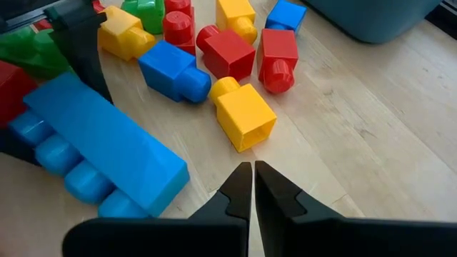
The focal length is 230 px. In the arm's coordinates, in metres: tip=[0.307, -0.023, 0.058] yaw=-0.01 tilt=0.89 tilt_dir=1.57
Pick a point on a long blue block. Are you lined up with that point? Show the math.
Long blue block: at (129, 163)
Going straight down, the gripper lands at: (244, 203)
Gap right in the image ~ -0.075 m
Gap up in the image ~ 0.016 m
Image right, in the arm's axes = (cos(yaw), sin(yaw)) = (cos(-0.01), sin(-0.01)) = (1.000, -0.010)
Image up, in the arm's axes = (-sin(yaw), cos(yaw)) = (0.010, 1.000)
Move = gap right * image right + gap up * image up = -0.075 * (1.000, -0.010) + 0.016 * (0.010, 1.000) = (-0.075, 0.017) m
Goal = tip + move = (0.307, -0.023) + (-0.075, 0.017) = (0.232, -0.006) m
Distance to move = sqrt((-0.075)**2 + 0.017**2) = 0.077 m
Lined up (within 0.02 m)? 0.077 >= 0.02, so no
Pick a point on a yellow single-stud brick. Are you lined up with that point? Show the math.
Yellow single-stud brick: at (246, 117)
Going straight down, the gripper lands at: (244, 203)
Gap right in the image ~ 0.001 m
Gap up in the image ~ 0.054 m
Image right, in the arm's axes = (cos(yaw), sin(yaw)) = (cos(-0.01), sin(-0.01)) = (1.000, -0.010)
Image up, in the arm's axes = (-sin(yaw), cos(yaw)) = (0.010, 1.000)
Move = gap right * image right + gap up * image up = 0.001 * (1.000, -0.010) + 0.054 * (0.010, 1.000) = (0.002, 0.054) m
Goal = tip + move = (0.307, -0.023) + (0.002, 0.054) = (0.309, 0.031) m
Distance to move = sqrt(0.002**2 + 0.054**2) = 0.054 m
Lined up (within 0.02 m)? 0.054 >= 0.02, so no
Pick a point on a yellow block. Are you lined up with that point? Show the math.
Yellow block: at (235, 13)
Going straight down, the gripper lands at: (244, 203)
Gap right in the image ~ -0.006 m
Gap up in the image ~ 0.177 m
Image right, in the arm's axes = (cos(yaw), sin(yaw)) = (cos(-0.01), sin(-0.01)) = (1.000, -0.010)
Image up, in the arm's axes = (-sin(yaw), cos(yaw)) = (0.010, 1.000)
Move = gap right * image right + gap up * image up = -0.006 * (1.000, -0.010) + 0.177 * (0.010, 1.000) = (-0.004, 0.177) m
Goal = tip + move = (0.307, -0.023) + (-0.004, 0.177) = (0.303, 0.154) m
Distance to move = sqrt((-0.004)**2 + 0.177**2) = 0.177 m
Lined up (within 0.02 m)? 0.177 >= 0.02, so no
